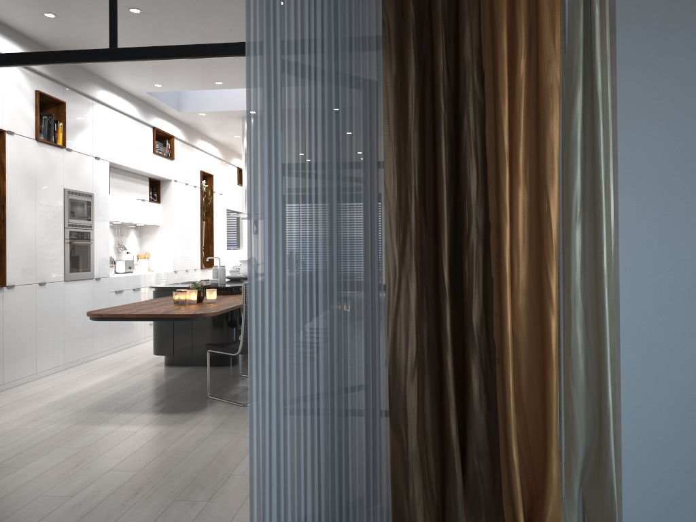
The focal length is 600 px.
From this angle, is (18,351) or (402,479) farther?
(18,351)

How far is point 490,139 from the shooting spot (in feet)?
7.15

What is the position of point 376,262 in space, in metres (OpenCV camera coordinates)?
(0.11, 0.06, 2.24)

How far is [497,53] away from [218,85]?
5995 mm

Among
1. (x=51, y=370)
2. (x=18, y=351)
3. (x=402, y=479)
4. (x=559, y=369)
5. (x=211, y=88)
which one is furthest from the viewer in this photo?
(x=211, y=88)

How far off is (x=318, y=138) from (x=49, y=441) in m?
3.09

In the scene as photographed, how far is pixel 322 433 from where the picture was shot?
225cm

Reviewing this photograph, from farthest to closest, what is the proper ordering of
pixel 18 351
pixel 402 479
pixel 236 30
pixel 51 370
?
pixel 51 370 → pixel 18 351 → pixel 236 30 → pixel 402 479

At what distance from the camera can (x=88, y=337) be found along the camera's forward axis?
697 centimetres

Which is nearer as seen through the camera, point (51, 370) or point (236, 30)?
point (236, 30)

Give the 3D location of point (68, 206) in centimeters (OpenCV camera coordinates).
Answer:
(-304, -42, 656)

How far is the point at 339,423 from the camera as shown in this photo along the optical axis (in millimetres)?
2273

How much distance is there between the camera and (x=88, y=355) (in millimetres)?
6950

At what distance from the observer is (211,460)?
3624 millimetres

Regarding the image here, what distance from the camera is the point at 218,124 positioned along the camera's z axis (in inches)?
388

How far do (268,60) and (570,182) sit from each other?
121 cm

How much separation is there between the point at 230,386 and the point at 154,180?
4.80 m

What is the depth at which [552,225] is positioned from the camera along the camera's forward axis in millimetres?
2092

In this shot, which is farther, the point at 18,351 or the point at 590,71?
the point at 18,351

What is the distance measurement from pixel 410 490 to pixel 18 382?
16.4ft

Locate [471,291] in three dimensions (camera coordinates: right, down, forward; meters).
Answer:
(0.44, 0.17, 2.13)

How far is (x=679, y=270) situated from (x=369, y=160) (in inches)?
46.9

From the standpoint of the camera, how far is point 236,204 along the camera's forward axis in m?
12.9
